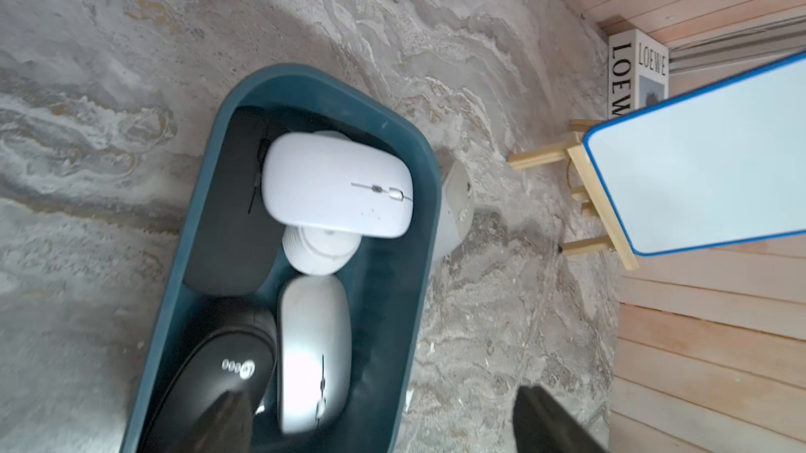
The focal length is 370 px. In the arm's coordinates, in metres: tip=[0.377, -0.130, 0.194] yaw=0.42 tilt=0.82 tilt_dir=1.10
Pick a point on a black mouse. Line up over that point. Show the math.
Black mouse: pixel (237, 242)
Where the gripper would land: (211, 287)
Gap right in the picture: about 0.012 m
Gap up in the picture: about 0.025 m
Picture right, in the arm's axes = (cos(yaw), sin(yaw)) = (cos(0.42), sin(0.42)) = (0.913, 0.408)
Picture up, in the arm's axes = (-sin(yaw), cos(yaw)) = (-0.408, 0.913)
Move = gap right * picture right + gap up * picture up = 0.012 * (0.913, 0.408) + 0.025 * (-0.408, 0.913) = (0.001, 0.028) m
New position = tip + move = (0.377, -0.130) + (0.001, 0.028) = (0.378, -0.102) m
Distance to move = sqrt(0.001^2 + 0.028^2) = 0.028 m
Already lined up (within 0.02 m)? 0.028 >= 0.02, so no
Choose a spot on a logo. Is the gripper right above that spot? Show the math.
Logo: pixel (244, 368)
Where the gripper would land: (211, 287)
Gap right in the picture: about 0.014 m
Gap up in the picture: about -0.045 m
Picture right, in the arm's axes = (cos(yaw), sin(yaw)) = (cos(0.42), sin(0.42)) = (0.913, 0.408)
Picture up, in the arm's axes = (-sin(yaw), cos(yaw)) = (-0.408, 0.913)
Move = gap right * picture right + gap up * picture up = 0.014 * (0.913, 0.408) + (-0.045) * (-0.408, 0.913) = (0.031, -0.035) m
New position = tip + move = (0.377, -0.130) + (0.031, -0.035) = (0.408, -0.165) m
Distance to move = sqrt(0.031^2 + (-0.035)^2) = 0.047 m
Lined up (within 0.02 m)? 0.047 >= 0.02, so no
